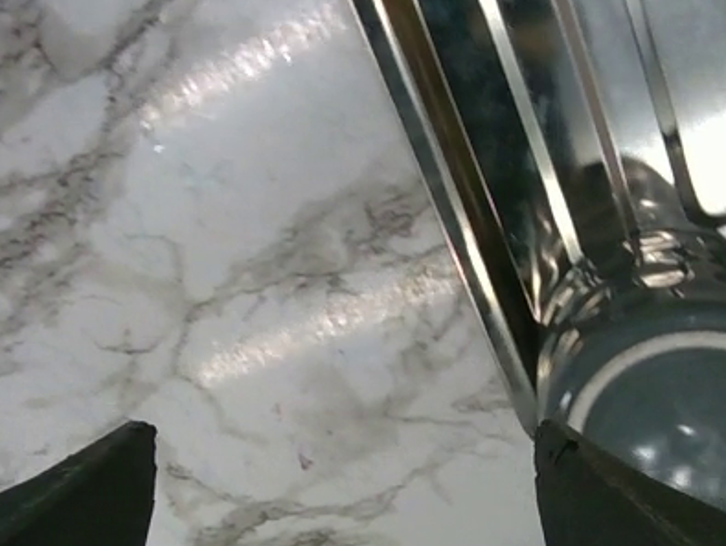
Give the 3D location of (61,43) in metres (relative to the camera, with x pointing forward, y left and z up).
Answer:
(0.292, 0.118, 0.090)

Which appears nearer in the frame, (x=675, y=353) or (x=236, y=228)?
(x=675, y=353)

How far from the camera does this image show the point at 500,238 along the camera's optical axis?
28.3cm

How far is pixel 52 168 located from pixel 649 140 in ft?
0.79

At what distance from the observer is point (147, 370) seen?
0.34m

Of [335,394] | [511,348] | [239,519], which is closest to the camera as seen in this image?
[511,348]

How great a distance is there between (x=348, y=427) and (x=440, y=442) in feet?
0.14

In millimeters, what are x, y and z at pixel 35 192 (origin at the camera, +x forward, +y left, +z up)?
(318, 142, 35)

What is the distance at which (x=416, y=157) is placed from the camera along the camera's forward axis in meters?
0.28

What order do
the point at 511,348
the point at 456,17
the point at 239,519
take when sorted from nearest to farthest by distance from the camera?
the point at 456,17 → the point at 511,348 → the point at 239,519

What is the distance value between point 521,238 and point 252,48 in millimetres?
124

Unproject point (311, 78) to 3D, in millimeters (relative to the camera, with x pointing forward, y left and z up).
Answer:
(279, 19, 72)

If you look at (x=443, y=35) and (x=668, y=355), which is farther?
(x=443, y=35)

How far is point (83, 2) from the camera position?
0.28 metres

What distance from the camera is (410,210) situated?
28.9cm

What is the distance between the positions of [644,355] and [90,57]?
0.23 meters

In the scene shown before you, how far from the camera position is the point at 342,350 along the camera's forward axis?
317 mm

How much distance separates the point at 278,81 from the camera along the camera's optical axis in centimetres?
28.2

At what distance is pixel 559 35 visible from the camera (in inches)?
10.07

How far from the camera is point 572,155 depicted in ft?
0.88

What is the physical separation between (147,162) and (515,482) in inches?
8.41

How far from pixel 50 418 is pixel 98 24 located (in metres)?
0.19

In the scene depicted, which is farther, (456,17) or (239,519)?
(239,519)
